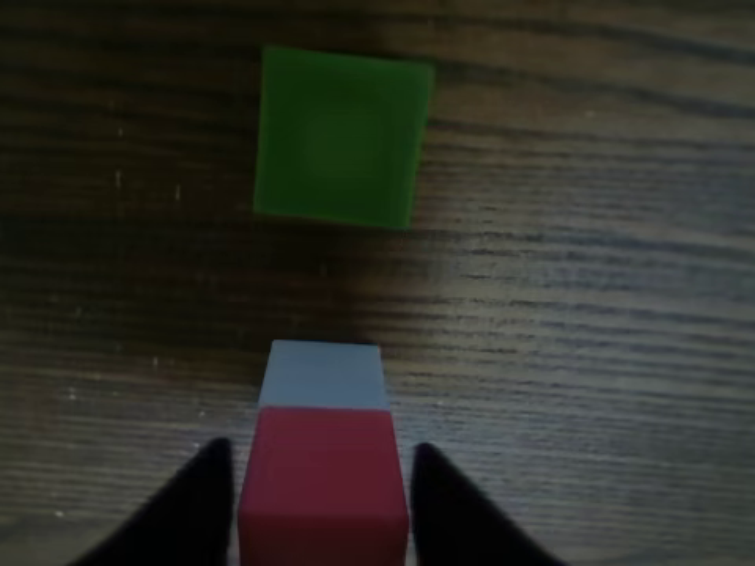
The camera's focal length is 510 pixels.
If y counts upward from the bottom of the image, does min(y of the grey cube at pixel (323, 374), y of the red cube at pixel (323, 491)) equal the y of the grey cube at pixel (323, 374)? no
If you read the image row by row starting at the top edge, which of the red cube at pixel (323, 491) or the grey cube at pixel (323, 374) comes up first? the grey cube
